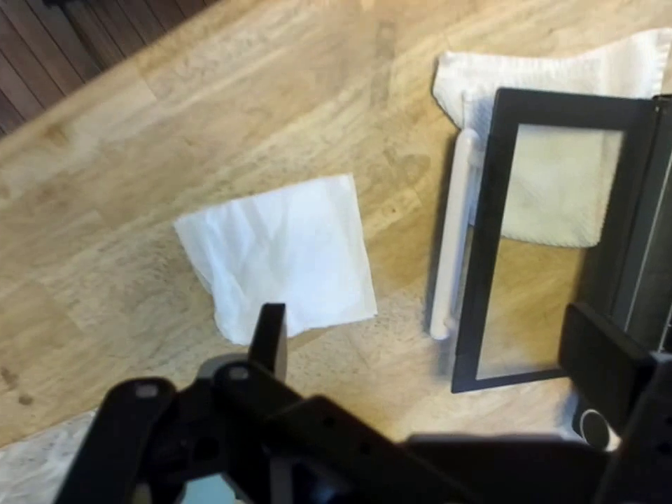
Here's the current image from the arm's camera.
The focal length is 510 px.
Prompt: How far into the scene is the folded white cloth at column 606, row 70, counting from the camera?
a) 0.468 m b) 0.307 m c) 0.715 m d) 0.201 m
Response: a

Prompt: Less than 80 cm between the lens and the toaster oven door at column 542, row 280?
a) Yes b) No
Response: a

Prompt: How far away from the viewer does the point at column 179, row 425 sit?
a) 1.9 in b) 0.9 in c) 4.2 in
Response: c

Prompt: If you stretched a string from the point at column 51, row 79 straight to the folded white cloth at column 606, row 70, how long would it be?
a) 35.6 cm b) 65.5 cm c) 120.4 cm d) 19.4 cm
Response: c

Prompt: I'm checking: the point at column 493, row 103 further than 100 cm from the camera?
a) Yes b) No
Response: b

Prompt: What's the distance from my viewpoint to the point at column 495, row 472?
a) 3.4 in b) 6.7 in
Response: a

